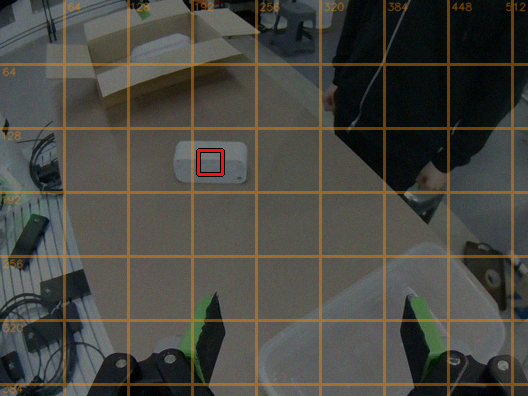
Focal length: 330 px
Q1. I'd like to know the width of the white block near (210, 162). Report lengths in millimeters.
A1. 82 millimetres

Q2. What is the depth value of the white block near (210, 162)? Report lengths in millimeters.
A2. 581 millimetres

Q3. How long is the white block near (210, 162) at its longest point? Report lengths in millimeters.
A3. 137 millimetres

